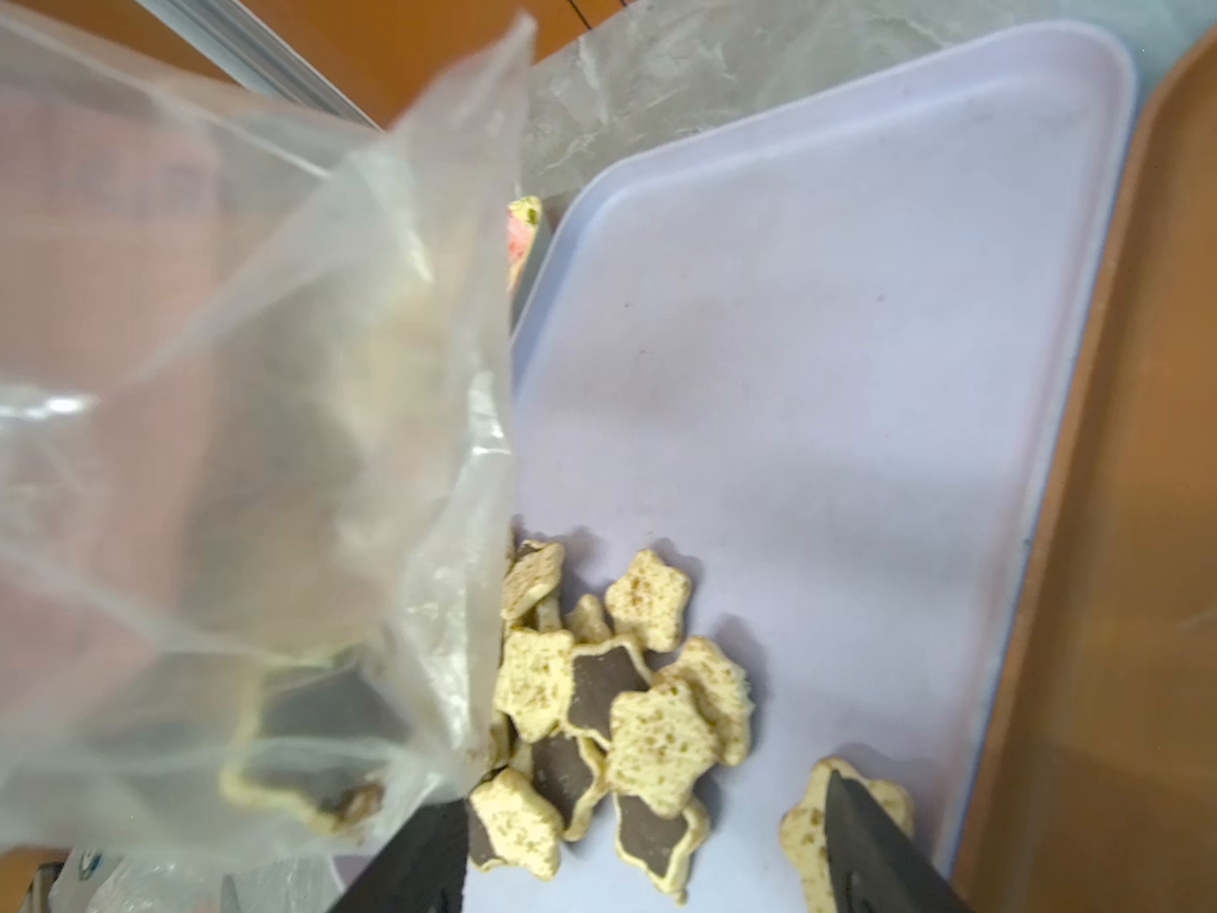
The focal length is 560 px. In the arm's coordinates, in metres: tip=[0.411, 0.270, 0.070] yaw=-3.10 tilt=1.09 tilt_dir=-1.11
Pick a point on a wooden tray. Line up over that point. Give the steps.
Wooden tray: pixel (1213, 841)
Where the gripper would land: (781, 810)
Error right in the image ≈ 0.074 m
Error up in the image ≈ -0.004 m
Image right, in the arm's axes = (cos(yaw), sin(yaw)) = (cos(-3.10), sin(-3.10)) = (-0.999, -0.042)
Image up, in the arm's axes = (-sin(yaw), cos(yaw)) = (0.042, -0.999)
Move = error right × image right + error up × image up = 0.074 × (-0.999, -0.042) + (-0.004) × (0.042, -0.999) = (-0.074, 0.001) m
Target = tip + move = (0.411, 0.270) + (-0.074, 0.001) = (0.337, 0.271) m
Distance to move = √((-0.074)² + 0.001²) = 0.074 m
Lined up before moving (within 0.02 m)? 0.074 ≥ 0.02, so no
